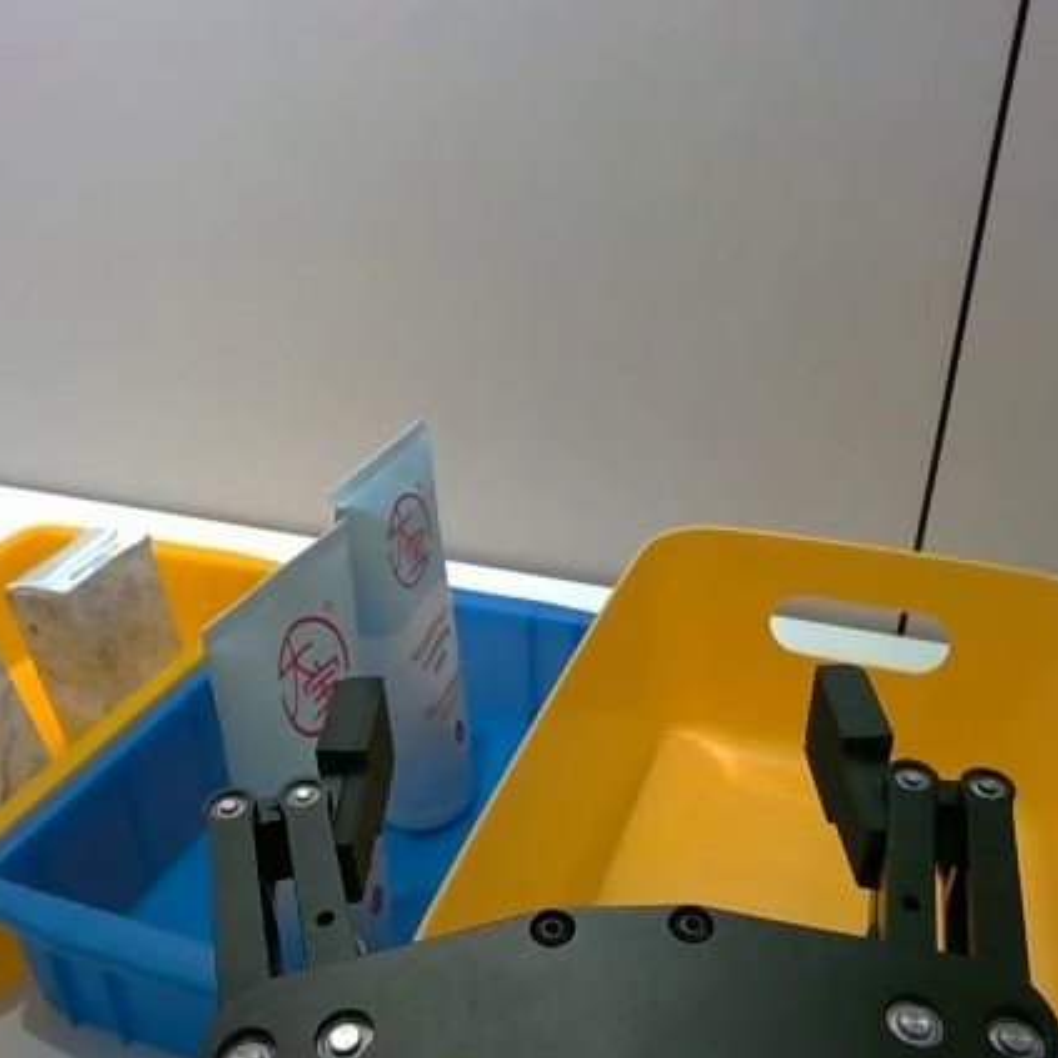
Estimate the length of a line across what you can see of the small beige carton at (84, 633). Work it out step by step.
Physical span ≈ 6.6 cm
Edges: (30, 656), (169, 598)
Span in the image = √((169 - 30)² + (656 - 598)²) = 151 px
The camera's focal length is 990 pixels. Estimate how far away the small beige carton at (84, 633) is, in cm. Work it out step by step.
Depth = focal length · physical span / span in the image = 990 · 6.6 / 151 = 43.3 cm
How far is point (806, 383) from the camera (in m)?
0.515
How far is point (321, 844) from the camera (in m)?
0.150
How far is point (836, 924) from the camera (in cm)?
39.3
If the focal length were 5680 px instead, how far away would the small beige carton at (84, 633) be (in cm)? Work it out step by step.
Depth = focal length · physical span / span in the image = 5680 · 6.6 / 151 = 248.3 cm
